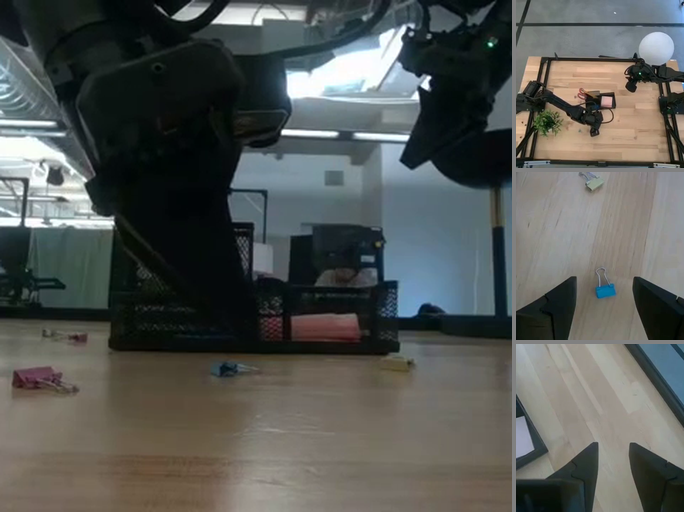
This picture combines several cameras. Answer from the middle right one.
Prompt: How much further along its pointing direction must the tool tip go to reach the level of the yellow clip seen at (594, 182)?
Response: Roughly 6.6 centimetres

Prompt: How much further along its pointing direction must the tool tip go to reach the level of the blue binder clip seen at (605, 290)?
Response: Roughly 1.5 centimetres

